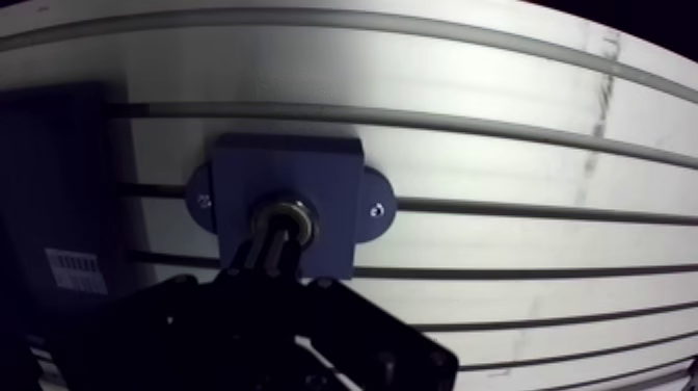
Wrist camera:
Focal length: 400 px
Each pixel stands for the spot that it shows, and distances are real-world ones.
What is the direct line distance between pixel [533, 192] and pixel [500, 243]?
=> Roughly 1.6 inches.
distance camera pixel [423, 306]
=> Roughly 10.5 inches.
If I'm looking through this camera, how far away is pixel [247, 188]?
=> Roughly 7.7 inches.
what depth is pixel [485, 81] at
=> Roughly 7.7 inches.
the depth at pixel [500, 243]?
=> Roughly 9.6 inches.
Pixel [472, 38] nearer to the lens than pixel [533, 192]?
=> Yes.
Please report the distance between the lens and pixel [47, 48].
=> Roughly 6.9 inches.
